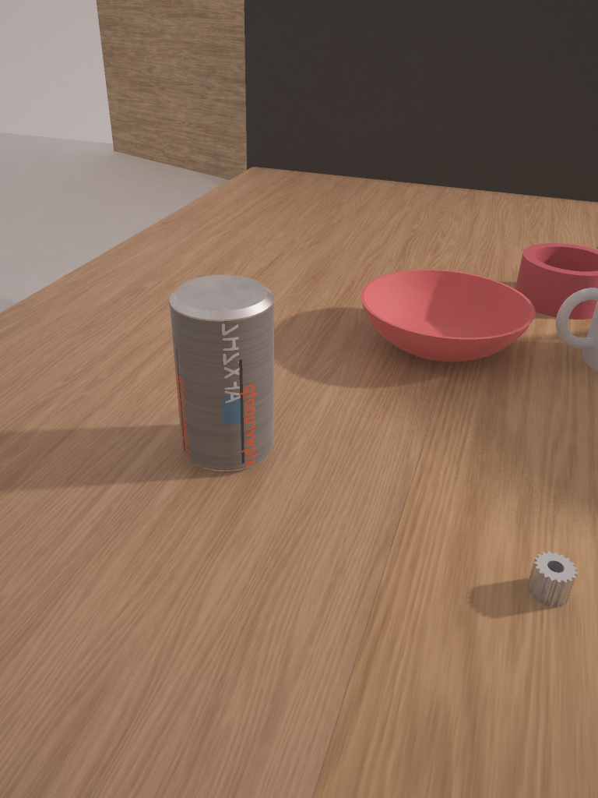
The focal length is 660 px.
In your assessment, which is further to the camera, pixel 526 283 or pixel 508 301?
pixel 526 283

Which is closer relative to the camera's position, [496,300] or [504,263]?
[496,300]

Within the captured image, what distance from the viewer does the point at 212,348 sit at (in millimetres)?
403

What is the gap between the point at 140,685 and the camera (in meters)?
0.32

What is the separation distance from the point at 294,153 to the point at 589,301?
0.69 m

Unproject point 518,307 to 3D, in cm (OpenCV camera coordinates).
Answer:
(20.7, -8.6, 62.4)

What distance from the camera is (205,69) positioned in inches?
167.41

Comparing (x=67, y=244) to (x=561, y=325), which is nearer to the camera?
(x=561, y=325)

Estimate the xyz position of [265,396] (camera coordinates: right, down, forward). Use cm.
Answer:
(-2.2, -0.2, 44.0)

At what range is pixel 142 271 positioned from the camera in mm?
771

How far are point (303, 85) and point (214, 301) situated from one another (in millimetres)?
870

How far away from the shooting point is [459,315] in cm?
66.5

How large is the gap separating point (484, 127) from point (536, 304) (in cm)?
51.2

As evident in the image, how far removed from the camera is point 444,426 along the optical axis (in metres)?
0.51

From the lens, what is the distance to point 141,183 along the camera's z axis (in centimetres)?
436.7

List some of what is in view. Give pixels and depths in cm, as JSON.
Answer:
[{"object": "gear", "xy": [551, 579], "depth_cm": 35.5}]

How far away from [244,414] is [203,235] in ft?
1.70

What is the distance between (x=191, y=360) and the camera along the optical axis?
41.3 centimetres
